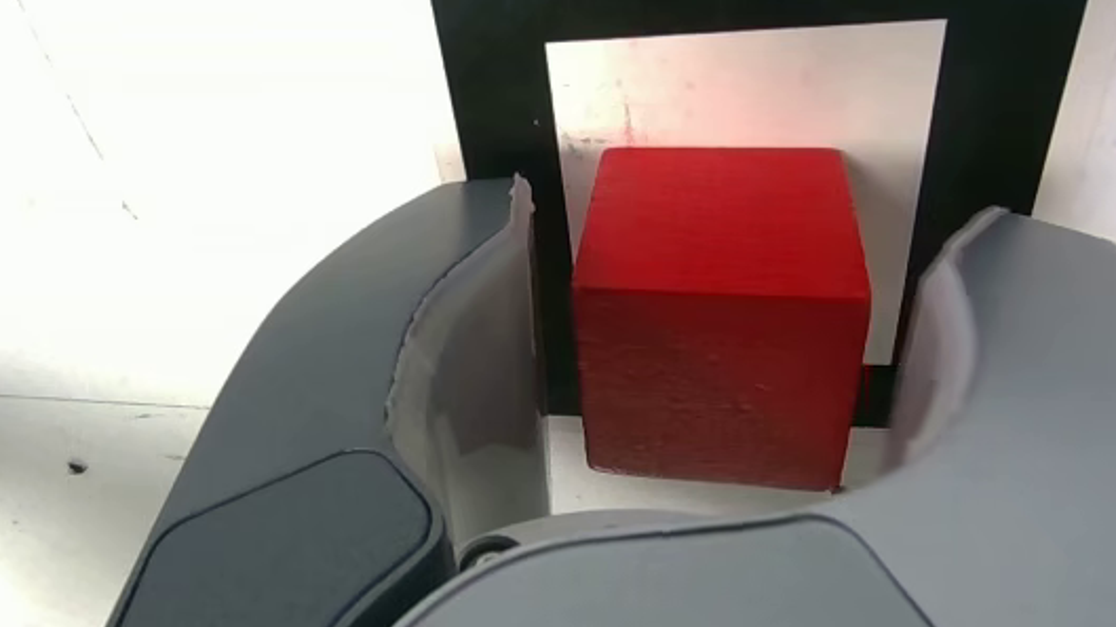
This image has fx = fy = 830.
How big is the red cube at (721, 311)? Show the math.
True span: about 5.5 cm
Edge pixels: (721, 148), (721, 480)
Span in the image = 480 - 148 = 332 px
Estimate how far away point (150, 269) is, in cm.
18.6
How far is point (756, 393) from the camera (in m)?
0.122
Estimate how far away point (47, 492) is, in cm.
25.4
